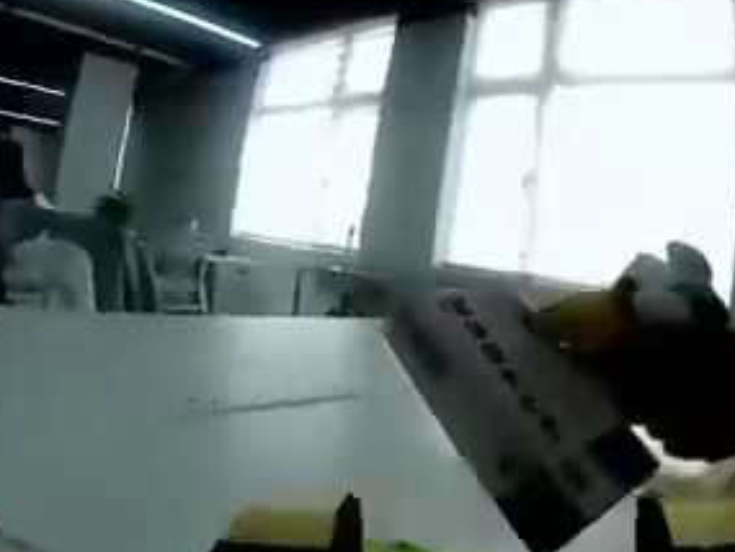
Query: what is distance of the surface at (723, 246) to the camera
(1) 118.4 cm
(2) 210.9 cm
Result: 2
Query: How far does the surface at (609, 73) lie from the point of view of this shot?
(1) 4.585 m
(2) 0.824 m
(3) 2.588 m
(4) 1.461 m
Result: 3
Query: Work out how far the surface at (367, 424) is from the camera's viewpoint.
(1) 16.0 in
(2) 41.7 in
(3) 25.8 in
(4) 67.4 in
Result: 3
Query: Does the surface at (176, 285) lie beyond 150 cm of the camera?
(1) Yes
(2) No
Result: 1
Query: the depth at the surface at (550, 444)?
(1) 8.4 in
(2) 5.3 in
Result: 1
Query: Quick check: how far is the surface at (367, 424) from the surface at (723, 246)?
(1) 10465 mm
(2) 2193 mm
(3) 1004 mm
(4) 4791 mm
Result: 2
